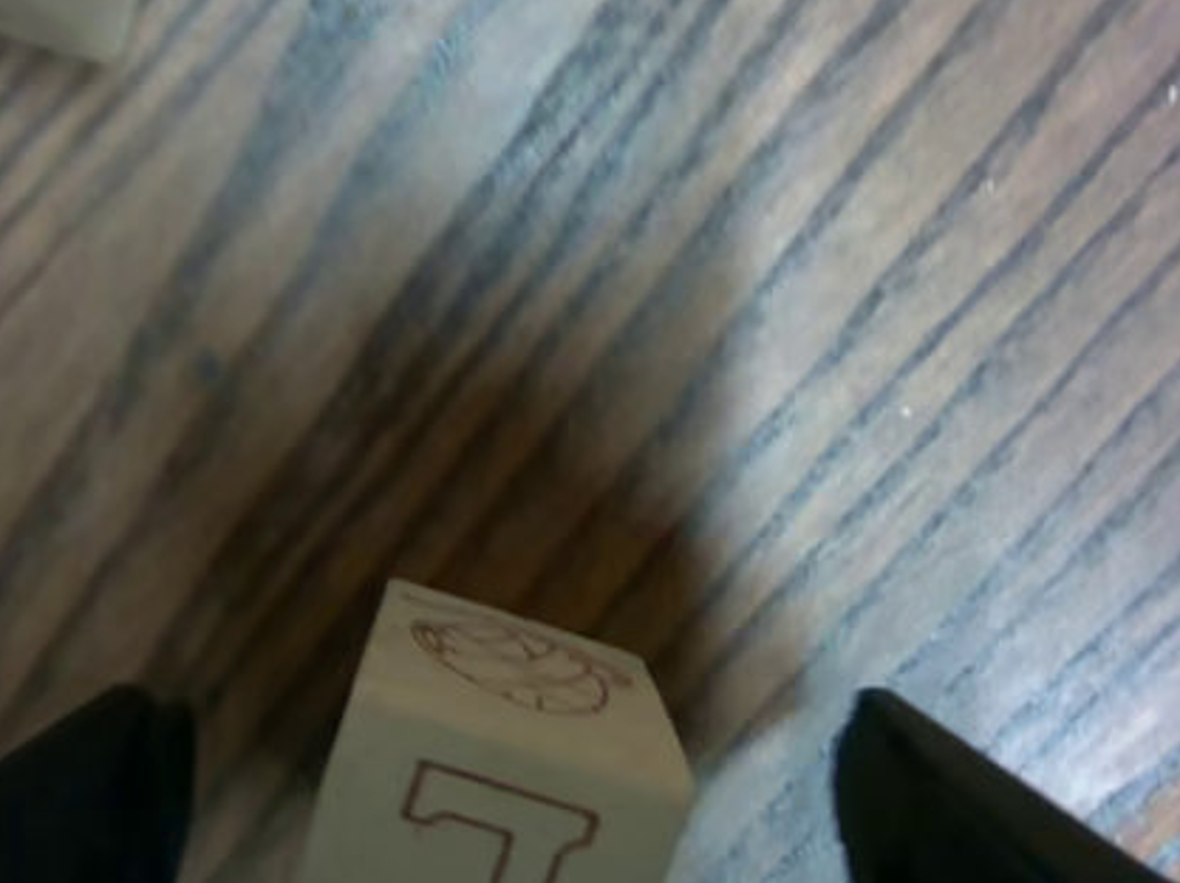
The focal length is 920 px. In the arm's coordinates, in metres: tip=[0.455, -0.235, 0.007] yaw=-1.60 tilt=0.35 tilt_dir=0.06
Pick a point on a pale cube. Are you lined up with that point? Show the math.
Pale cube: pixel (493, 728)
Spot straight below the gripper: (472, 740)
Offset right in the image: about 0.003 m
Offset up in the image: about 0.009 m
Image right, in the arm's axes = (cos(yaw), sin(yaw)) = (cos(-1.60), sin(-1.60)) = (-0.029, -1.000)
Image up, in the arm's axes = (-sin(yaw), cos(yaw)) = (1.000, -0.029)
Move = offset right * image right + offset up * image up = 0.003 * (-0.029, -1.000) + 0.009 * (1.000, -0.029) = (0.009, -0.003) m
Target = tip + move = (0.455, -0.235) + (0.009, -0.003) = (0.464, -0.238) m
Length of the move = sqrt(0.009^2 + (-0.003)^2) = 0.009 m
Lined up (within 0.02 m)? 0.009 < 0.02, so yes
